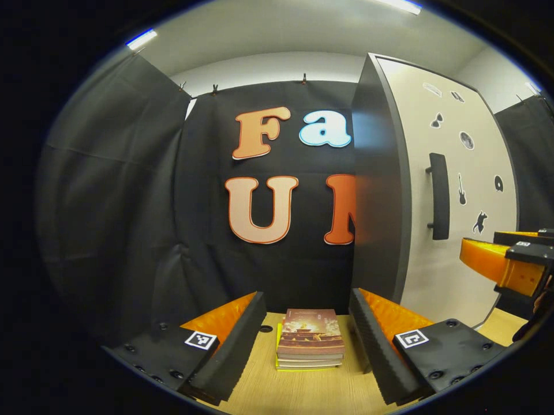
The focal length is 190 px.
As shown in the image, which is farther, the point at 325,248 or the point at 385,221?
the point at 325,248

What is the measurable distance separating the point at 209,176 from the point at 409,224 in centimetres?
81.3

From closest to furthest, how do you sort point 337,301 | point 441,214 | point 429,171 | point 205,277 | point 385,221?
point 441,214
point 429,171
point 385,221
point 337,301
point 205,277

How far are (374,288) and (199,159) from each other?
90.1 cm

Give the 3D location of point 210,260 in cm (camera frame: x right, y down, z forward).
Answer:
(-32.0, 28.0, 80.4)

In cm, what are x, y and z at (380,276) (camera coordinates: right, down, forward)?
(20.1, 15.9, 30.4)

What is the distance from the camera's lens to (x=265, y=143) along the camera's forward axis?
781 mm

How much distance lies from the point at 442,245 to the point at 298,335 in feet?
1.441

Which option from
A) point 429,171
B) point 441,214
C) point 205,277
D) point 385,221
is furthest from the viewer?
point 205,277

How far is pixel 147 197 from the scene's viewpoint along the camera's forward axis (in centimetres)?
67.5

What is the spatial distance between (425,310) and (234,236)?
28.78 inches

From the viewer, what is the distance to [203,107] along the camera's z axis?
85.7cm

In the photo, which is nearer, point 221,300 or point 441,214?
point 441,214

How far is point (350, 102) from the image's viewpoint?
2.416 feet

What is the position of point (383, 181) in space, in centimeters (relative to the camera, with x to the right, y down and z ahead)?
(20.6, -5.9, 31.4)

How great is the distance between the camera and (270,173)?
2.493 feet

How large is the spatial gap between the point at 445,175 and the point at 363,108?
0.357 m

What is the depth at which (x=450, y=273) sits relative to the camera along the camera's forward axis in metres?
0.193

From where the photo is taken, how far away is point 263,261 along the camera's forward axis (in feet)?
2.405

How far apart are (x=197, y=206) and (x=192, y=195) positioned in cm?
6.2

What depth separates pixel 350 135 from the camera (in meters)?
0.716

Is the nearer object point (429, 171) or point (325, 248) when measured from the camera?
point (429, 171)

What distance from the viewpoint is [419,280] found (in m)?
0.208
